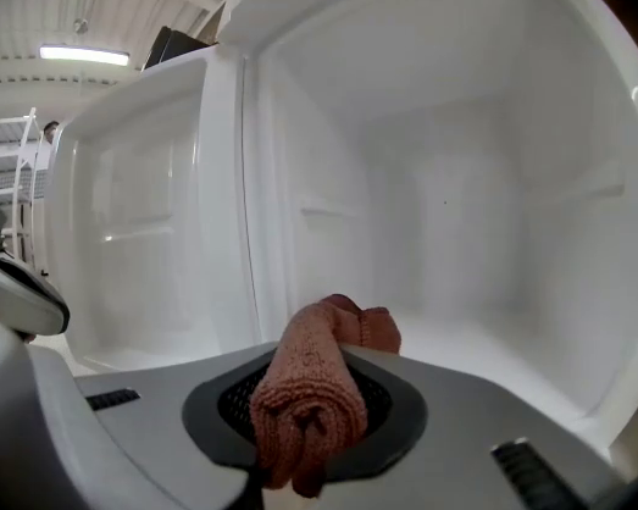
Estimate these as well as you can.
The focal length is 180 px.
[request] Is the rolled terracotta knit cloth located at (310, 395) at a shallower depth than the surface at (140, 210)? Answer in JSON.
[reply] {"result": true}
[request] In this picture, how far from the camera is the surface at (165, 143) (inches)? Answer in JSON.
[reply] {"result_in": 5.4}
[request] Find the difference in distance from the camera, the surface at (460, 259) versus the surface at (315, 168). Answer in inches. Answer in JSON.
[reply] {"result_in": 1.3}
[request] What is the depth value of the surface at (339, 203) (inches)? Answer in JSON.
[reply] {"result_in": 7.6}
